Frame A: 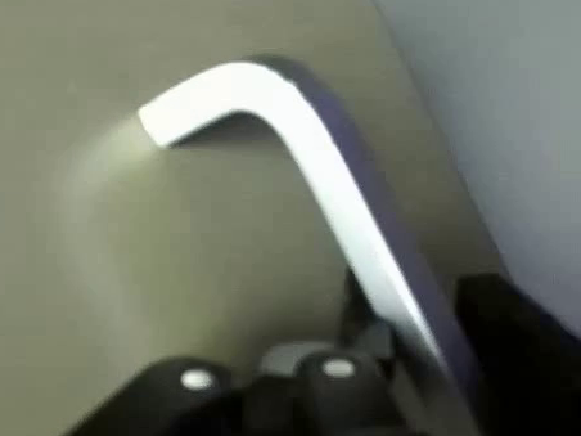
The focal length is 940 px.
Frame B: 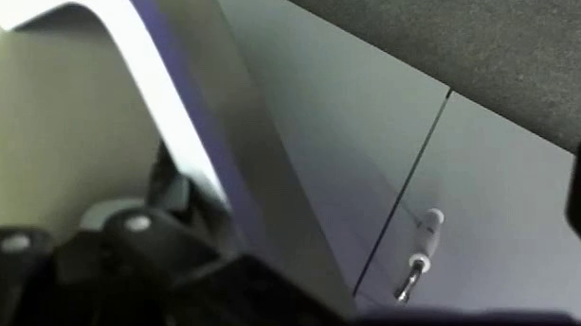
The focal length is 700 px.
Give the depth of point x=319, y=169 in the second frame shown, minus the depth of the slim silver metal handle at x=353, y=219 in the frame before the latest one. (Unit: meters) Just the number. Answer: 0.615
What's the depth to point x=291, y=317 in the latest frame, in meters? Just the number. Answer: 0.089
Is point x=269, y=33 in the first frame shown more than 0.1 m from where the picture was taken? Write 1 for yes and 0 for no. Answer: 1
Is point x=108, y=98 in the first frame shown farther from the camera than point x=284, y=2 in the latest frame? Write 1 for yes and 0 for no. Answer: 0
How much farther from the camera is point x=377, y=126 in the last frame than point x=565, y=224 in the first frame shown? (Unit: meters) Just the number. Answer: 0.418
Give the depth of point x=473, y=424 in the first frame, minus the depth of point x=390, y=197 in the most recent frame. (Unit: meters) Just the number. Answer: -0.638
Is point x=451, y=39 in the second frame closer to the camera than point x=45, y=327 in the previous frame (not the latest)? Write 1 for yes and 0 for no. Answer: 0
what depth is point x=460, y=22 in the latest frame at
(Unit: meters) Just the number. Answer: 1.320
